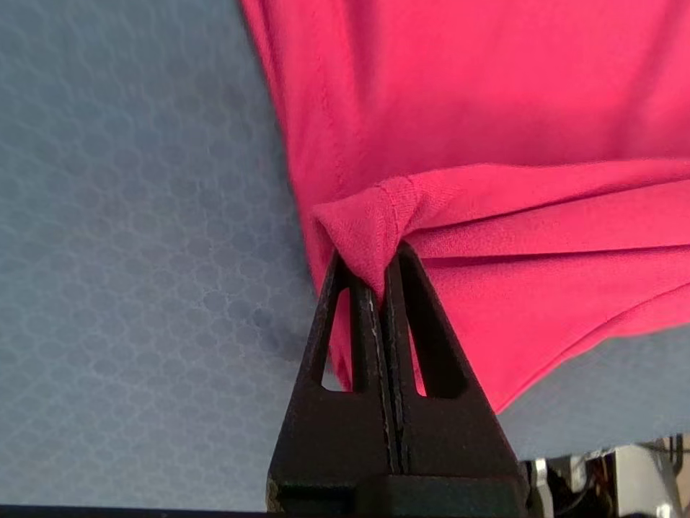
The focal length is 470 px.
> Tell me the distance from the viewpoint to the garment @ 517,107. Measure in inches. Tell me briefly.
From where the picture was taken, the garment @ 517,107 is about 5.8 in away.
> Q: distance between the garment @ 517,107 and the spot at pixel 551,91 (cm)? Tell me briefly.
The distance separating the garment @ 517,107 and the spot at pixel 551,91 is roughly 1.2 cm.
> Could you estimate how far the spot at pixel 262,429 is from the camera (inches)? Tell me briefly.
From the viewpoint of this photo, the spot at pixel 262,429 is 6.6 in away.
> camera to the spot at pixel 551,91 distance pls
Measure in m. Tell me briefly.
The spot at pixel 551,91 has a depth from the camera of 0.148 m.
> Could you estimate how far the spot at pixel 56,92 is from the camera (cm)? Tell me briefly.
Seen from the camera, the spot at pixel 56,92 lies at a depth of 12.5 cm.
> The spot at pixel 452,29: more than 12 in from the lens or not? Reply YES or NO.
NO
